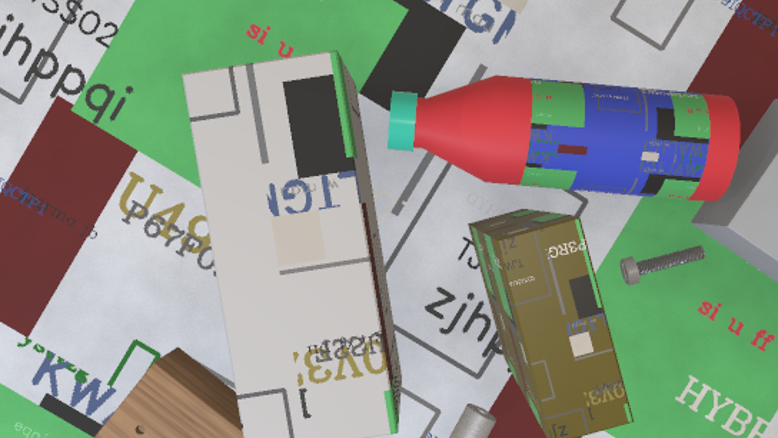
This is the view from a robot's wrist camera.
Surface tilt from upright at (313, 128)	90°
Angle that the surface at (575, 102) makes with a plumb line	58°
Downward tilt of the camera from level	87°
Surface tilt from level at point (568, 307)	0°
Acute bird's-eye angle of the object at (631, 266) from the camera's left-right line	15°
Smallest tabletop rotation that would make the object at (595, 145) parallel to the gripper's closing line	5°
